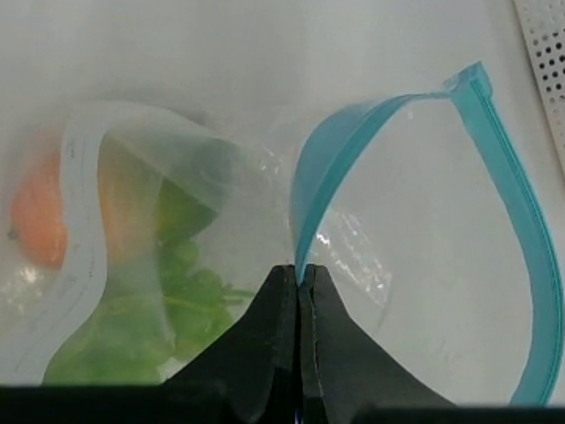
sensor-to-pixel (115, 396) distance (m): 0.035
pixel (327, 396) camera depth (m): 0.074
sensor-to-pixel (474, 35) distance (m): 0.527
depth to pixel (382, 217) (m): 0.450
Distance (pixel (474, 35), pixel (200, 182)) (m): 0.303
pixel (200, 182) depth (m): 0.365
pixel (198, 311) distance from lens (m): 0.341
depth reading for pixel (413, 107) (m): 0.480
